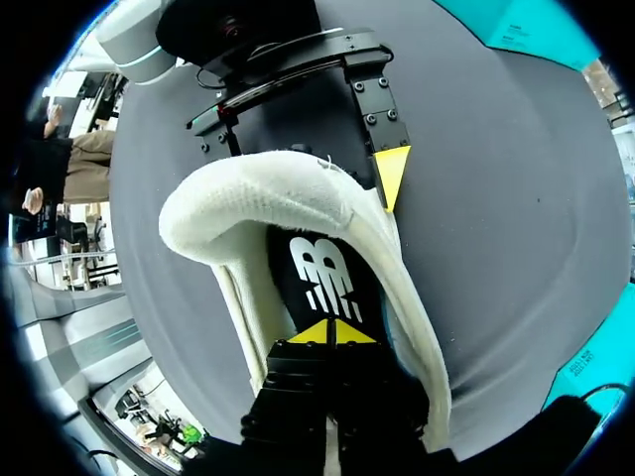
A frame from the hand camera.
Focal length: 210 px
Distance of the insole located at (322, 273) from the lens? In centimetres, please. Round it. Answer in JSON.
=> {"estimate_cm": 11}
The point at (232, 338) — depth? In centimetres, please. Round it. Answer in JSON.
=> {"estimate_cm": 18}
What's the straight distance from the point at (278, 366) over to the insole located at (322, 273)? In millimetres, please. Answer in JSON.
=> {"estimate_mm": 53}
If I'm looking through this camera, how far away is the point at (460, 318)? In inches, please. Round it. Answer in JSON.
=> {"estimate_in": 5}
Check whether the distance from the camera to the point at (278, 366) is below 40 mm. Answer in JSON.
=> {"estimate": false}
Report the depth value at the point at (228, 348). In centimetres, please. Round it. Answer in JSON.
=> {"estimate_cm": 19}
